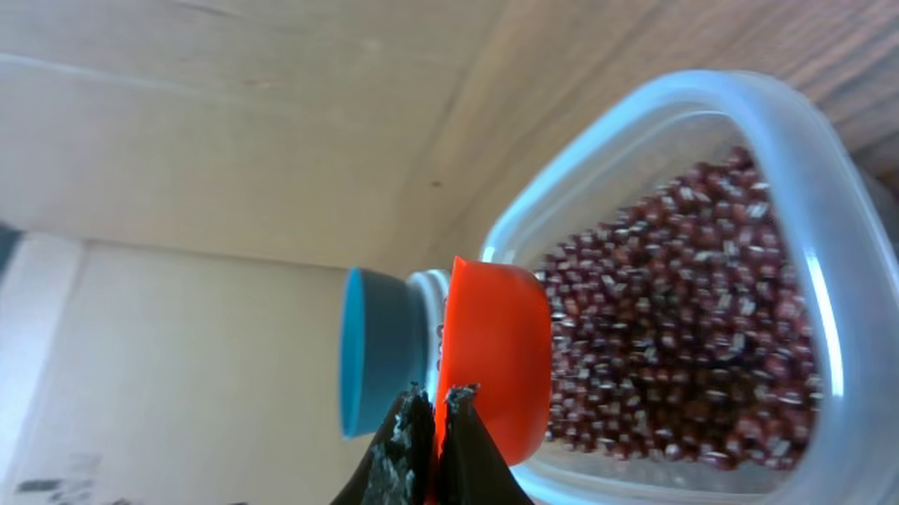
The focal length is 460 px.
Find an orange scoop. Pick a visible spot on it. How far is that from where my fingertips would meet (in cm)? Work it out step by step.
Where the fingertips would meet: pixel (444, 417), depth ≈ 9.5 cm
Orange scoop: pixel (495, 358), depth ≈ 11.5 cm
Forward = object depth − fingertip depth = 11.5 − 9.5 = 2.0 cm
Right of the fingertips ≈ 1.3 cm
Down from the fingertips ≈ -0.8 cm
Total distance = √(forward² + right² + down²) = √(2.0² + 1.3² + (-0.8)²) = 2.5 cm
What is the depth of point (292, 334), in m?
1.189
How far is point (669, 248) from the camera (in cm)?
16.4
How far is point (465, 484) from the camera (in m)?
0.059
